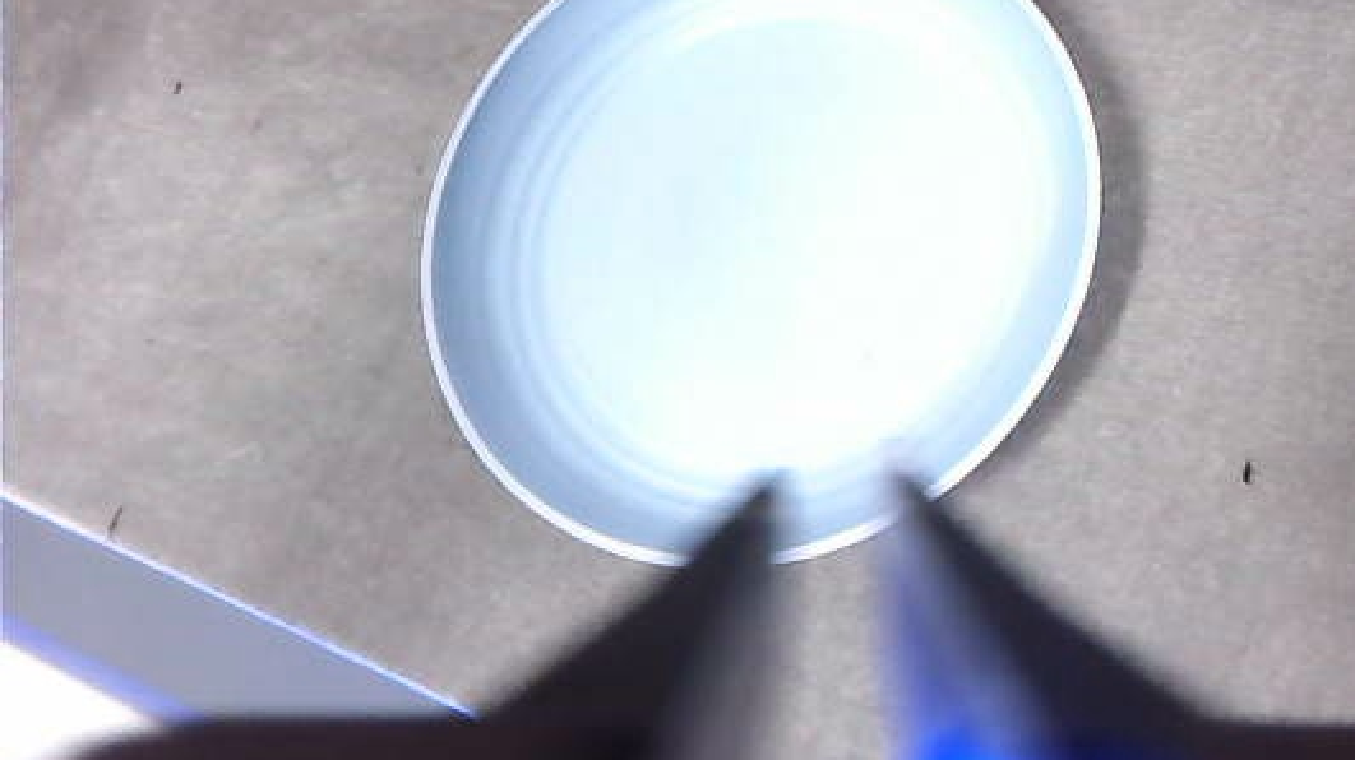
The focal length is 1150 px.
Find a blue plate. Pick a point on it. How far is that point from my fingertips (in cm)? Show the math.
Where the fingertips would meet: at (846, 550), depth ≈ 12.3 cm
Blue plate: at (764, 212), depth ≈ 35.1 cm
Forward = object depth - fingertip depth = 35.1 - 12.3 = 22.8 cm
Right of the fingertips ≈ -2.3 cm
Down from the fingertips ≈ -4.8 cm
Total distance = sqrt(forward^2 + right^2 + down^2) = sqrt(22.8^2 + (-2.3)^2 + (-4.8)^2) = 23.4 cm
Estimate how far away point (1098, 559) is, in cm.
29.6
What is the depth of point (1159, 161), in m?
0.33
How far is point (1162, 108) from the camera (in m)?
0.33
